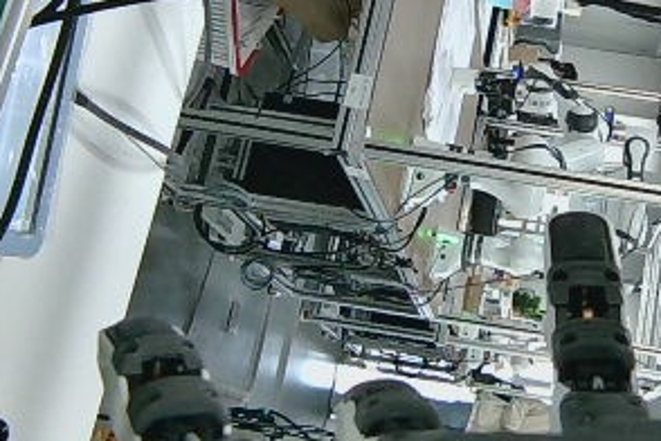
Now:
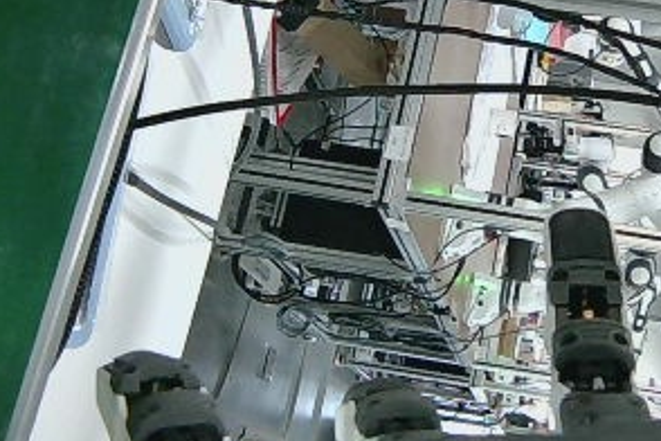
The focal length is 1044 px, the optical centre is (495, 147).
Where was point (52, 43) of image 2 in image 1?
out of view
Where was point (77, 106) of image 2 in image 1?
out of view
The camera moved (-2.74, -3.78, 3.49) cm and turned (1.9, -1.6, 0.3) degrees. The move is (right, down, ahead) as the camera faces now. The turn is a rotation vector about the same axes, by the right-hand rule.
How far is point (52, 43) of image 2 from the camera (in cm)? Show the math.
In image 1: out of view, so can't triangulate
Estimated depth ≈ 24.7 cm
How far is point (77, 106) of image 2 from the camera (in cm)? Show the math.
In image 1: out of view, so can't triangulate
Estimated depth ≈ 26.7 cm
